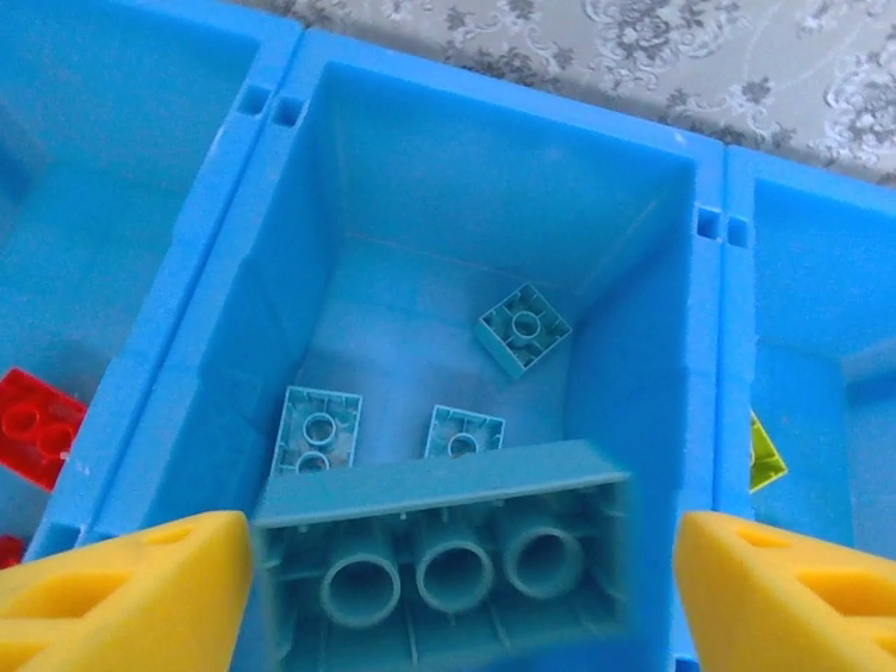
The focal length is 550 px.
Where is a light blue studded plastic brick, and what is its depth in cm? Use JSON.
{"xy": [448, 539], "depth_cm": 9.2}
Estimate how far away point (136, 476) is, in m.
0.13
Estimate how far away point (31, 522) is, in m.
0.22
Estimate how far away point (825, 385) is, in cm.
28.9
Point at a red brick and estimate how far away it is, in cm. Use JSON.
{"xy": [35, 424], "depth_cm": 21.1}
